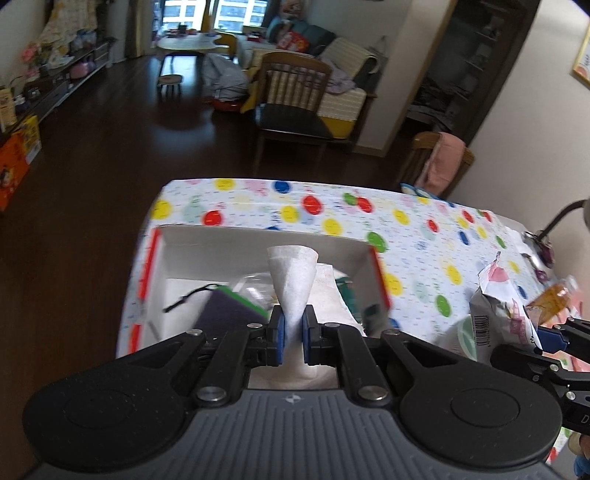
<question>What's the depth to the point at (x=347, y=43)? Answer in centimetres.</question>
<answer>about 180.1 cm</answer>
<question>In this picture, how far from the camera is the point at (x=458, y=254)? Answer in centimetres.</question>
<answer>about 56.3 cm</answer>
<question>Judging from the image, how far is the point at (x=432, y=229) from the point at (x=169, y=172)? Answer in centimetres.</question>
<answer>about 152.6 cm</answer>
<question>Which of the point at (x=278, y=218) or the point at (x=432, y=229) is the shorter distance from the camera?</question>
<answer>the point at (x=278, y=218)</answer>
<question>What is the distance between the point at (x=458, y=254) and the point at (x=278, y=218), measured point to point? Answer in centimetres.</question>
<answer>about 42.2 cm</answer>
